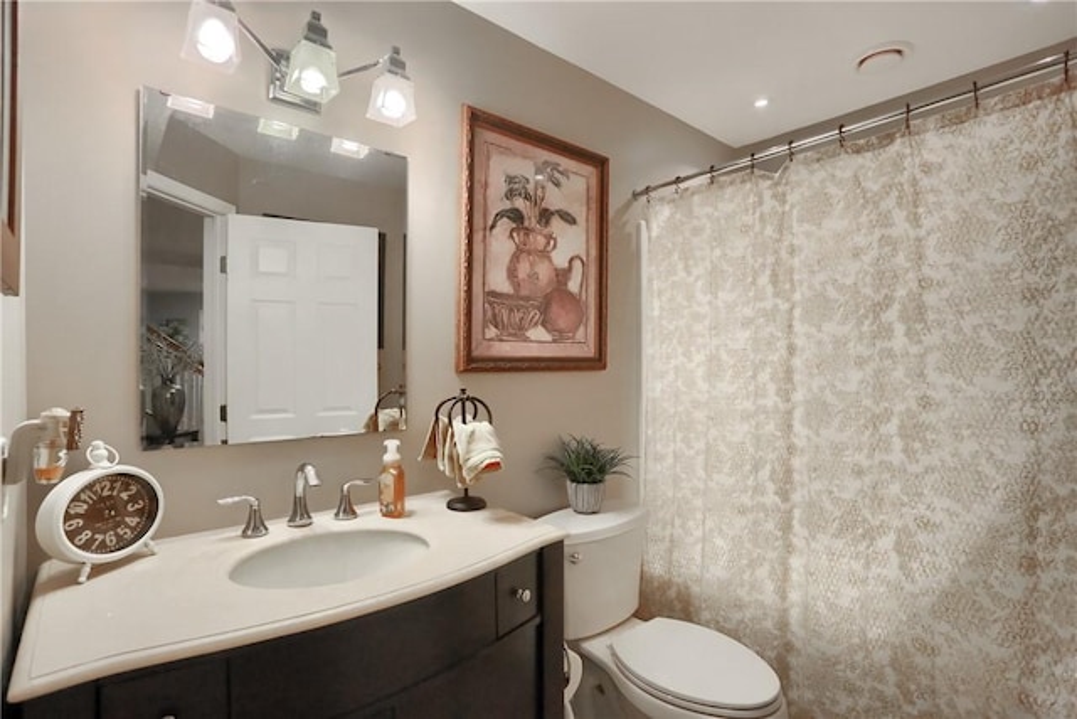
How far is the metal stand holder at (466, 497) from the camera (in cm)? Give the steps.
Opposite edges: (463, 387), (463, 512)
Actual size: about 36.6 cm
Apparent size = 512 - 387 = 125 px
Focal length: about 510 px
Depth = focal length * actual size / apparent size = 510 * 36.6 / 125 = 149.3 cm
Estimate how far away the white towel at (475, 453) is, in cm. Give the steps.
Opposite edges: (473, 420), (473, 484)
Actual size: about 16.7 cm
Apparent size = 484 - 420 = 64 px
Depth = focal length * actual size / apparent size = 510 * 16.7 / 64 = 133.1 cm
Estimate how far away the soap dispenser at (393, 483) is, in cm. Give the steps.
Opposite edges: (391, 438), (391, 518)
Actual size: about 20.7 cm
Apparent size = 518 - 438 = 80 px
Depth = focal length * actual size / apparent size = 510 * 20.7 / 80 = 132.0 cm
